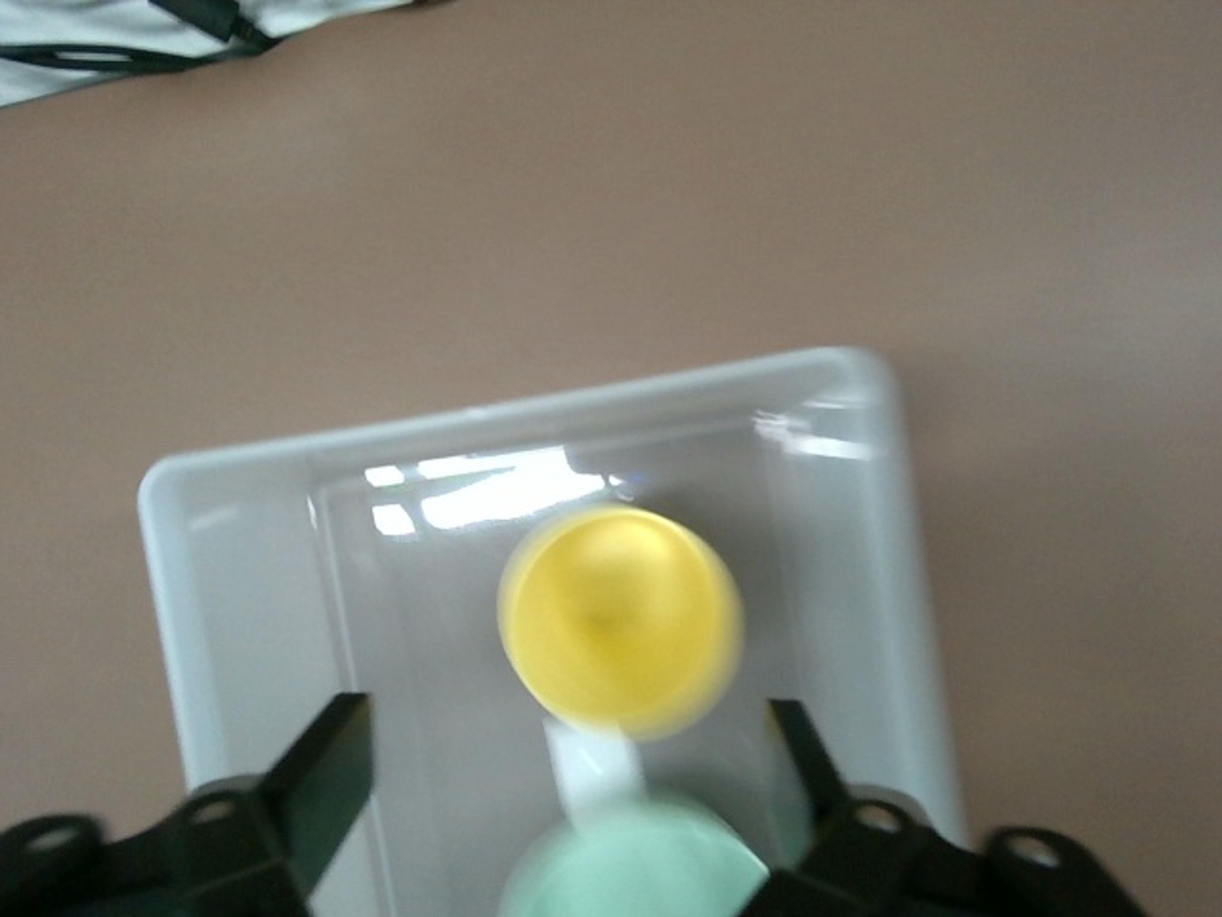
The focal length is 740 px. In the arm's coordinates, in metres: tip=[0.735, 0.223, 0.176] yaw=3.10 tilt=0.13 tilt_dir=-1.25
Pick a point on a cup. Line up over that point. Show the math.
Cup: pixel (621, 623)
Going straight down, the gripper lands at: (606, 639)
Gap right in the image ≈ 0.006 m
Gap up in the image ≈ 0.005 m
Image right, in the arm's axes = (cos(yaw), sin(yaw)) = (cos(3.10), sin(3.10)) = (-0.999, 0.042)
Image up, in the arm's axes = (-sin(yaw), cos(yaw)) = (-0.042, -0.999)
Move = gap right × image right + gap up × image up = 0.006 × (-0.999, 0.042) + 0.005 × (-0.042, -0.999) = (-0.006, -0.005) m
Target = tip + move = (0.735, 0.223) + (-0.006, -0.005) = (0.729, 0.218) m
Length of the move = √((-0.006)² + (-0.005)²) = 0.008 m
Already lined up (within 0.02 m)? 0.008 < 0.02, so yes
